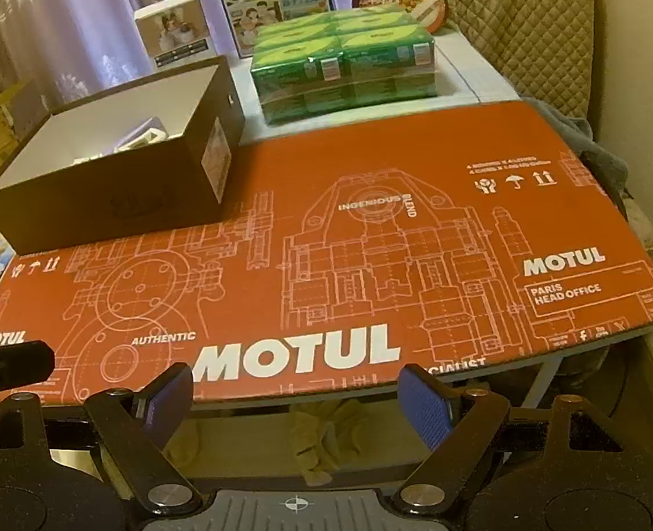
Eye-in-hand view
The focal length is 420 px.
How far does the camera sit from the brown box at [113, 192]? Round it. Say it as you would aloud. Forty-five centimetres
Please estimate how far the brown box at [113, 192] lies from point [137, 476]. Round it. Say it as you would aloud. Forty-six centimetres
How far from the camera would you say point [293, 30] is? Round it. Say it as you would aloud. Sixty-six centimetres
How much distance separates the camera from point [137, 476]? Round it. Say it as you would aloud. Six centimetres
